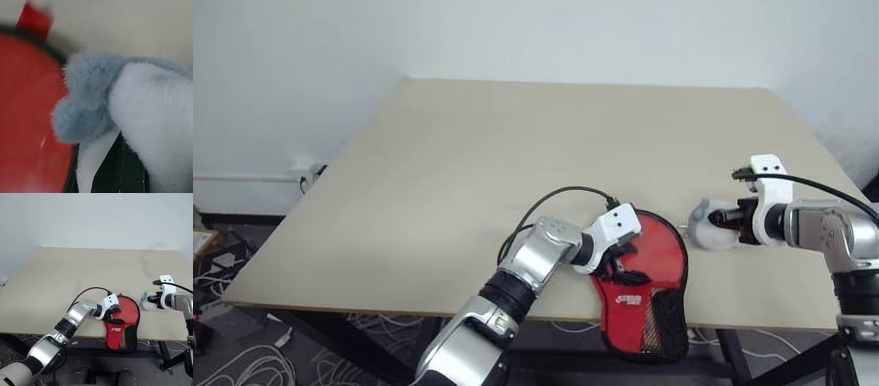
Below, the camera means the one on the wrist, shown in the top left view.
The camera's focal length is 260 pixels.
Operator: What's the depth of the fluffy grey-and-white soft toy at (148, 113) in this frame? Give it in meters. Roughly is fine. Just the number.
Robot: 0.07
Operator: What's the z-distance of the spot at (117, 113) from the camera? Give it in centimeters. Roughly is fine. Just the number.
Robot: 7
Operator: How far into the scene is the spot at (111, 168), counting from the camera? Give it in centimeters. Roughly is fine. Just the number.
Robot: 7
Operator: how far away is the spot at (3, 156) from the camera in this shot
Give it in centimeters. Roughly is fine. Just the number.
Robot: 17
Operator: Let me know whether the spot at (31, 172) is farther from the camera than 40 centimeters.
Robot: No.
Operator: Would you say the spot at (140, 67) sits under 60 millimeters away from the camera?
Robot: No.
